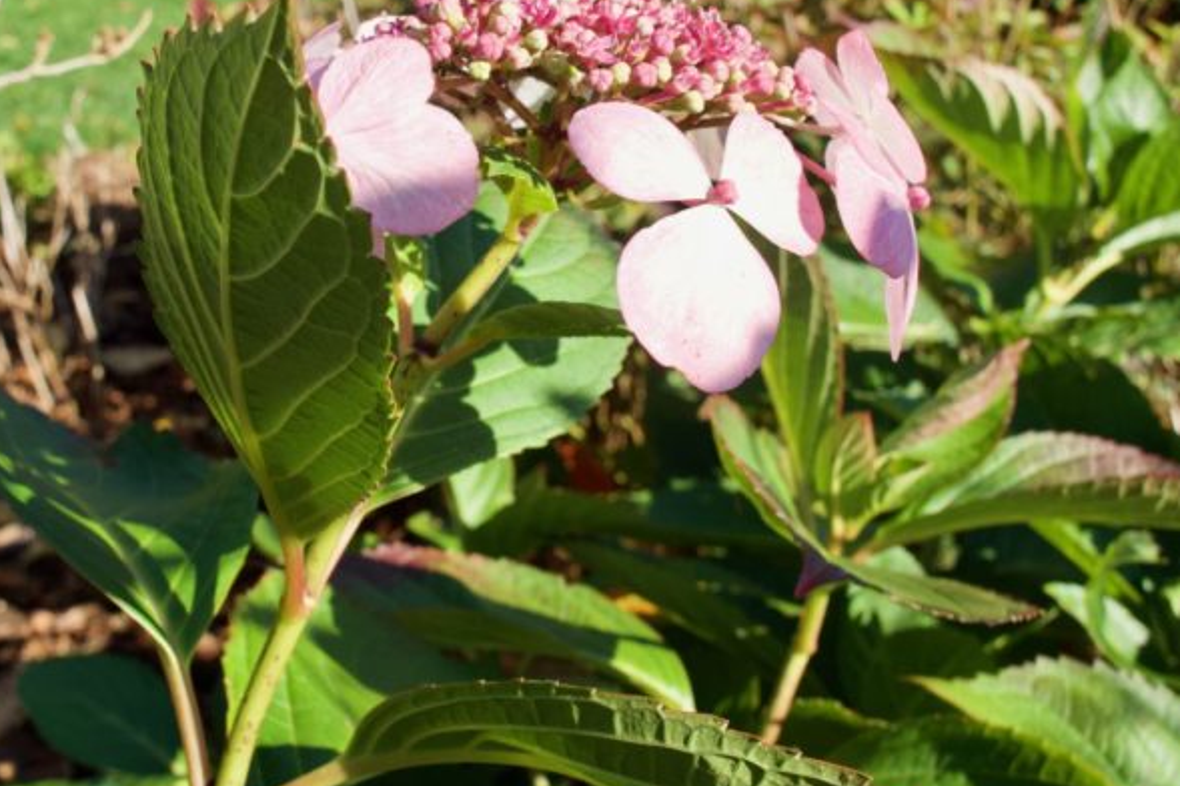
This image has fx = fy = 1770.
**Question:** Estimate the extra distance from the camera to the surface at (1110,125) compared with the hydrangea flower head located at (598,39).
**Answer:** 84 millimetres

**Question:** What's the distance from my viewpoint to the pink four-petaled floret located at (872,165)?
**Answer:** 241 millimetres

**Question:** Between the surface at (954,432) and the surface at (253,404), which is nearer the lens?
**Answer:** The surface at (253,404)

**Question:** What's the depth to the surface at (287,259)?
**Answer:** 230 millimetres

